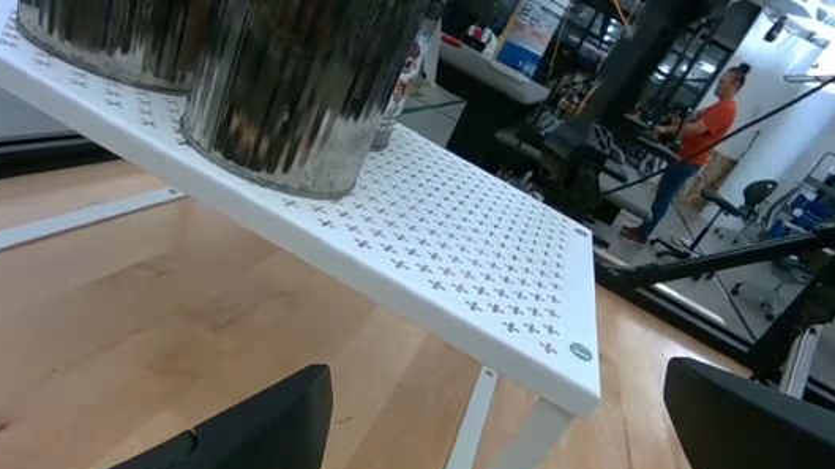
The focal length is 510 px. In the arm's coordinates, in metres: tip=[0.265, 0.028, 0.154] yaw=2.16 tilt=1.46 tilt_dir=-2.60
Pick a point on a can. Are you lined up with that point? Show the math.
Can: at (305, 56)
Spot straight below the gripper: below the picture
Error right in the picture ≈ -0.080 m
Error up in the picture ≈ 0.107 m
Picture right, in the arm's axes = (cos(yaw), sin(yaw)) = (cos(2.16), sin(2.16)) = (-0.556, 0.831)
Picture up, in the arm's axes = (-sin(yaw), cos(yaw)) = (-0.831, -0.556)
Move = error right × picture right + error up × picture up = -0.080 × (-0.556, 0.831) + 0.107 × (-0.831, -0.556) = (-0.044, -0.126) m
Target = tip + move = (0.265, 0.028) + (-0.044, -0.126) = (0.221, -0.098) m
Distance to move = √((-0.044)² + (-0.126)²) = 0.133 m
Lined up (within 0.02 m)? 0.133 ≥ 0.02, so no
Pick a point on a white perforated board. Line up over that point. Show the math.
White perforated board: at (463, 255)
Spot straight below the gripper: below the picture
Error right in the picture ≈ 0.007 m
Error up in the picture ≈ 0.125 m
Picture right, in the arm's axes = (cos(yaw), sin(yaw)) = (cos(2.16), sin(2.16)) = (-0.556, 0.831)
Picture up, in the arm's axes = (-sin(yaw), cos(yaw)) = (-0.831, -0.556)
Move = error right × picture right + error up × picture up = 0.007 × (-0.556, 0.831) + 0.125 × (-0.831, -0.556) = (-0.108, -0.064) m
Target = tip + move = (0.265, 0.028) + (-0.108, -0.064) = (0.157, -0.036) m
Distance to move = √((-0.108)² + (-0.064)²) = 0.126 m
Lined up before the move (within 0.02 m)? 0.126 ≥ 0.02, so no
